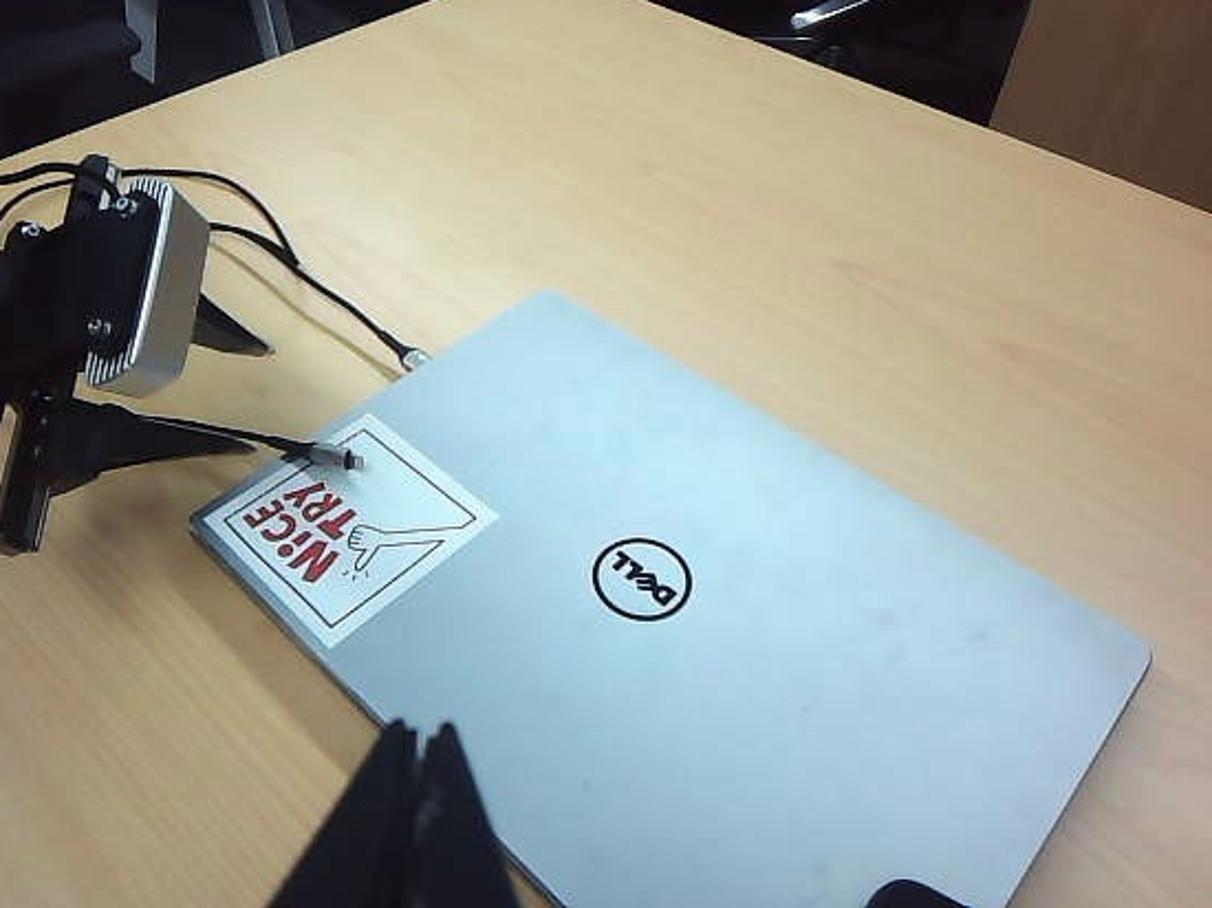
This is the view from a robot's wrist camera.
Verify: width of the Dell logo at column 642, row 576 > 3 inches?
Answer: nope
